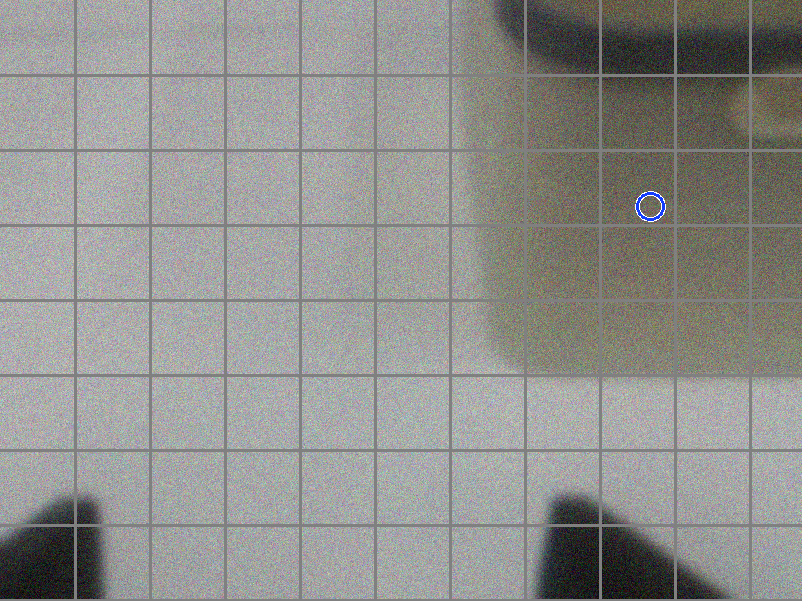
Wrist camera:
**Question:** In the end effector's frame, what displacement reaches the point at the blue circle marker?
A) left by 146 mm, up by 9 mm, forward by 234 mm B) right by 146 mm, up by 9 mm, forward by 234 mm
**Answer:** B

